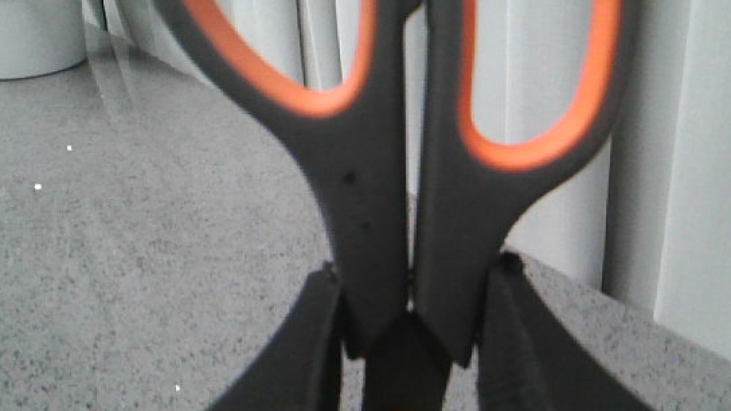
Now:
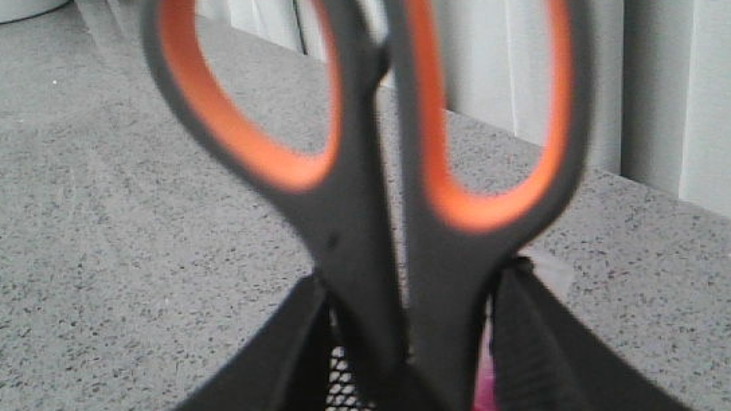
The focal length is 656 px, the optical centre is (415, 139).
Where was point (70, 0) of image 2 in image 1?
[84, 60]
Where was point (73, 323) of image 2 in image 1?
[89, 405]
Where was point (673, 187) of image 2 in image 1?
[649, 307]
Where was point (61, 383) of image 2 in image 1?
out of view
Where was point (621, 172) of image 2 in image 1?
[602, 290]
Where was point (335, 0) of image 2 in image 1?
moved
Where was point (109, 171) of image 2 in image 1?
[122, 248]
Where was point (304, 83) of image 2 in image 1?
hidden
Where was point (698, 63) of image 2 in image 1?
[674, 205]
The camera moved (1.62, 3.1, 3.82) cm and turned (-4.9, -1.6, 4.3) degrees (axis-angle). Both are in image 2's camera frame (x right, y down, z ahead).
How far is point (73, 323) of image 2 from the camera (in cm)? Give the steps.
Match in image 1: (89, 405)
Lens distortion: small
With the camera's turn undone = (89, 405) rotated by (4.9, 1.6, -4.3) degrees = (139, 361)
Disparity in x = 139 - 73 = 66 px
Pixels from centre = 139 - 415 = -276 px
Depth = (focal length × move right - pixels from centre × move ahead) / disparity = (656 × 1.62 - (-276) × 3.82) / 66 = (1062.72 - (-1054.32)) / 66 = 2117.04 / 66 = 32.1 cm
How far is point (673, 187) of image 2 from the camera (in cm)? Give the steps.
Match in image 1: (649, 307)
Lens distortion: small
With the camera's turn undone = (649, 307) rotated by (4.9, 1.6, -4.3) degrees = (676, 231)
Disparity in y = 231 - 187 = 44 px
Pixels from centre = 231 - 139 = 92 px
Depth = (focal length × move down - pixels from centre × move ahead) / disparity = (656 × 3.1 - 92 × 3.82) / 44 = (2033.6 - 351.44) / 44 = 1682.16 / 44 = 38.2 cm
